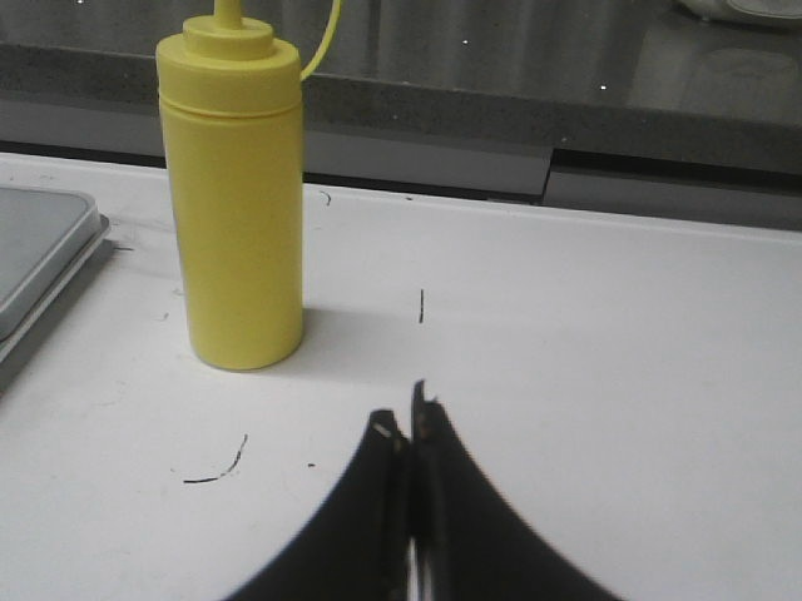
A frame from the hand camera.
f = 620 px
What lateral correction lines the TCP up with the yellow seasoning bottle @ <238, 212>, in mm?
left by 76mm
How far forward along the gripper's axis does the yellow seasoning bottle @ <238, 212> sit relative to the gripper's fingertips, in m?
approx. 0.175m
